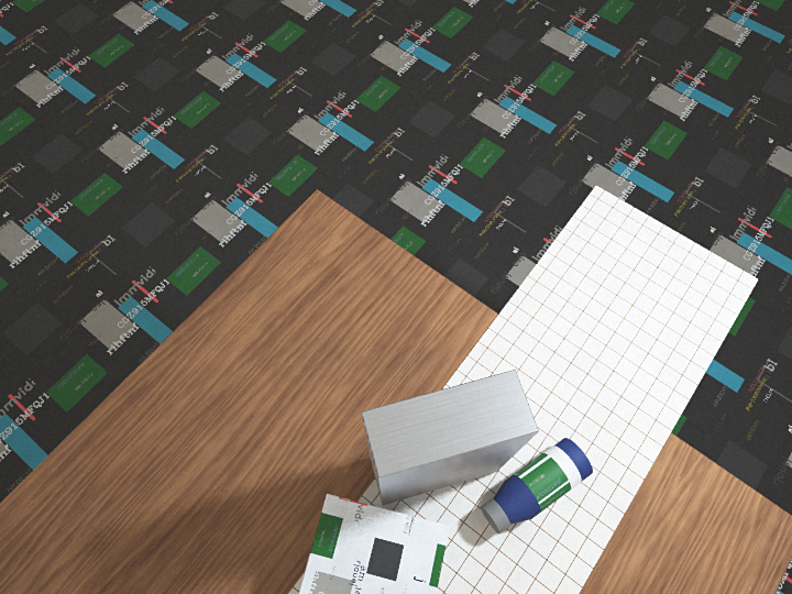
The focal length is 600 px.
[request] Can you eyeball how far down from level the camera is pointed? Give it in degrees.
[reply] 65
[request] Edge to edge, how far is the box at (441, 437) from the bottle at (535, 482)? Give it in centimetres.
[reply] 1.2
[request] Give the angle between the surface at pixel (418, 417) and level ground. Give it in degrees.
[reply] 0
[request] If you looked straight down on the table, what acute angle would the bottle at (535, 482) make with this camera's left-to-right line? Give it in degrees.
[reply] 33
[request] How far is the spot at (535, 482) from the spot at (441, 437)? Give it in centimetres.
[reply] 18.2
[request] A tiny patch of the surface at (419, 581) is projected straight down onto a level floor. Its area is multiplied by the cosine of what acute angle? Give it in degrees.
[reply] 0
